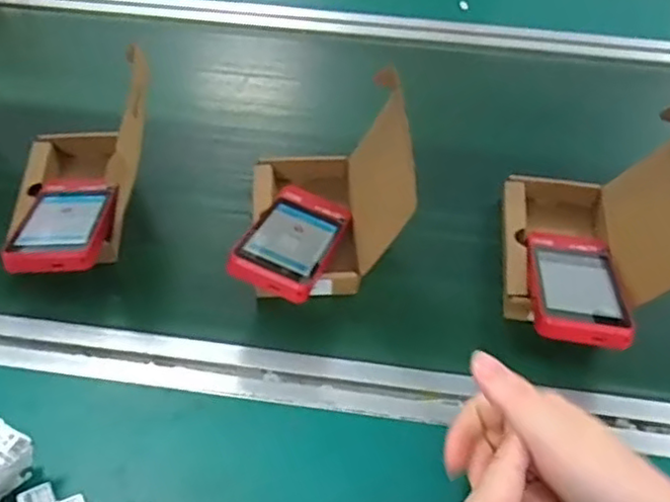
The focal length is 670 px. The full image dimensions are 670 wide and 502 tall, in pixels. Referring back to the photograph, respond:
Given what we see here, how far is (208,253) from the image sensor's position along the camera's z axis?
558 millimetres

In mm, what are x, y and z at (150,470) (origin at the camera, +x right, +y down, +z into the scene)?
(-119, 141, 432)

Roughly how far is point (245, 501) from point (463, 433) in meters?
0.143

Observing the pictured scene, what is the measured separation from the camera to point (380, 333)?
50.9cm

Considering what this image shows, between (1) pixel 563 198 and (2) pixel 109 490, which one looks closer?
(2) pixel 109 490

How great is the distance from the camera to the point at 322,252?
0.511 meters

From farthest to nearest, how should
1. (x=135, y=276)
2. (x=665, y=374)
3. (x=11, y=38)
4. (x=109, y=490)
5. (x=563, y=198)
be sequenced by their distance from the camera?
(x=11, y=38) > (x=563, y=198) > (x=135, y=276) > (x=665, y=374) > (x=109, y=490)

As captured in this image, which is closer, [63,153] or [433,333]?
[433,333]

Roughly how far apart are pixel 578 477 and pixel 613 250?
0.775 ft

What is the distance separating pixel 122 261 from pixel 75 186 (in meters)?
0.093

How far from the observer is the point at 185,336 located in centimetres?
50.8

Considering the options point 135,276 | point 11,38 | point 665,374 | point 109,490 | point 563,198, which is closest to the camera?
point 109,490

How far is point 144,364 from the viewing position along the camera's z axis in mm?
489

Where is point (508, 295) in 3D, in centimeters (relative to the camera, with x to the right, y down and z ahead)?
(13.0, 3.3, 50.3)

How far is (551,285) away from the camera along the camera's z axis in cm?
48.1

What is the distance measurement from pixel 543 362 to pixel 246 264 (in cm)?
23.0

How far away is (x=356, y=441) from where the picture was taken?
17.32 inches

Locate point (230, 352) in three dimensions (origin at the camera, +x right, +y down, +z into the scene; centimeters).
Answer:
(-7.8, 7.5, 49.7)

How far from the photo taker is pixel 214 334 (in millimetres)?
510

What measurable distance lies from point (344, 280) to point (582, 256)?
0.185 m

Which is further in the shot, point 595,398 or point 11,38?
point 11,38

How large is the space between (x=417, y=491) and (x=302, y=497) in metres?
0.072

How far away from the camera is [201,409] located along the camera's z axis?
1.513 feet
